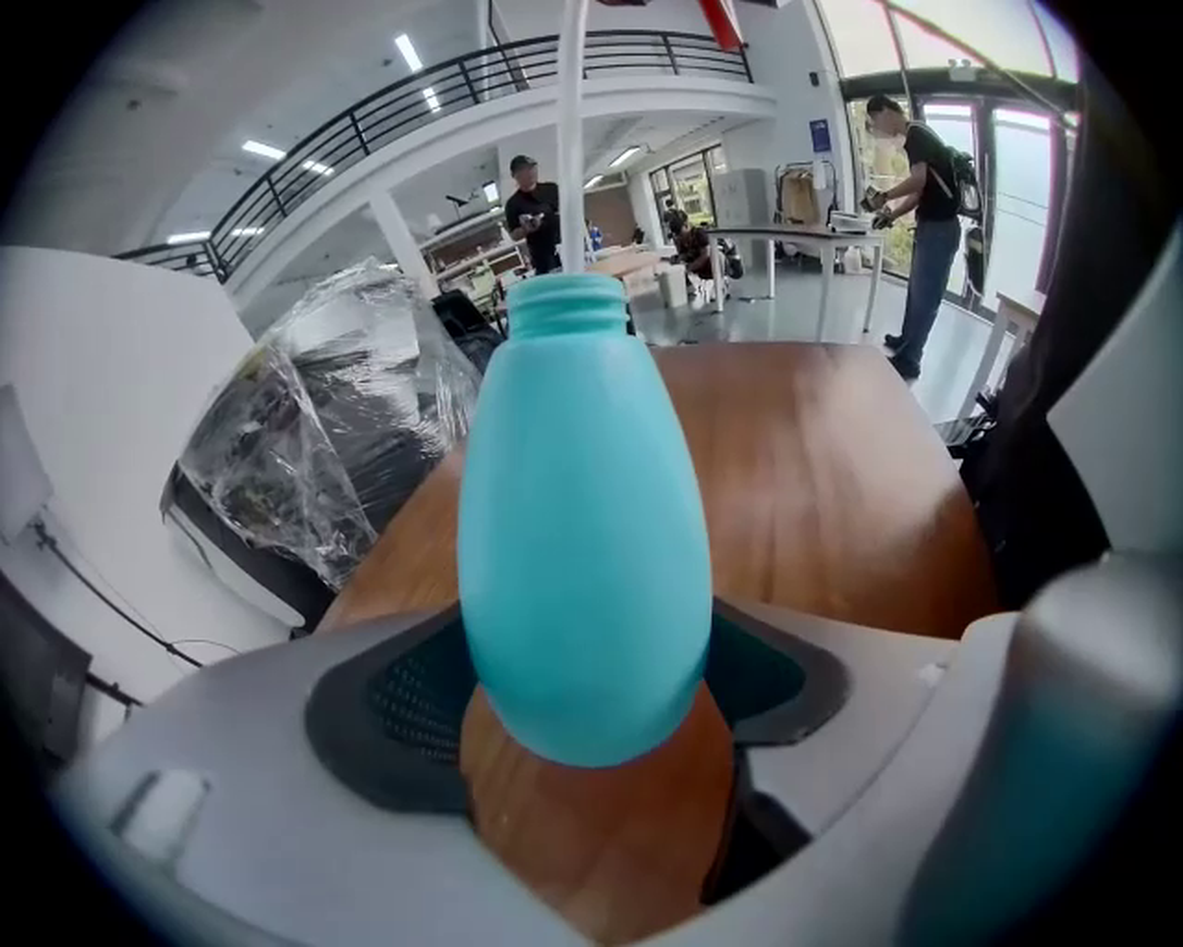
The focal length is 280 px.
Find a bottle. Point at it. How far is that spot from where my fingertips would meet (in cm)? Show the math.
Where the fingertips would meet: at (610, 592), depth ≈ 11.0 cm
Bottle: at (585, 557), depth ≈ 5.1 cm
Forward = object depth - fingertip depth = 5.1 - 11.0 = -5.9 cm
Right of the fingertips ≈ -0.9 cm
Down from the fingertips ≈ -3.6 cm
Total distance = √(forward² + right² + down²) = √((-5.9)² + (-0.9)² + (-3.6)²) = 7.0 cm
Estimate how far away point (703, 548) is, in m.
0.06
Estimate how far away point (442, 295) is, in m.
1.07
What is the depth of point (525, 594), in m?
0.05
